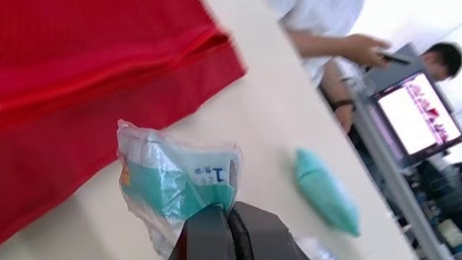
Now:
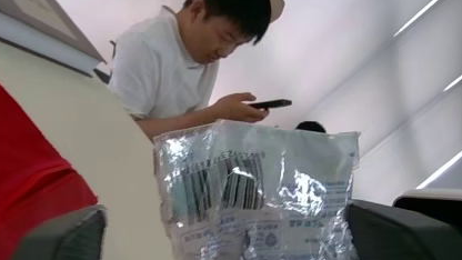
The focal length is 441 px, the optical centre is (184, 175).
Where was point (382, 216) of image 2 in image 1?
on the gripper
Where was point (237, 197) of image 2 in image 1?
moved
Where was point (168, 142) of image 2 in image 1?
moved
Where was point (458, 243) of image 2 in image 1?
on the gripper
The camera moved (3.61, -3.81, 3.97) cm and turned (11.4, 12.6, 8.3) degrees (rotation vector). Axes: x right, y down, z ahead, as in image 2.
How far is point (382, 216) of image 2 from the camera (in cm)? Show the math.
In image 1: it moves with the camera, so can't triangulate
Depth ≈ 8.9 cm
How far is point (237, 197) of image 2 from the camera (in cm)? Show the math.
In image 1: it moved, so can't triangulate
Depth ≈ 11.5 cm
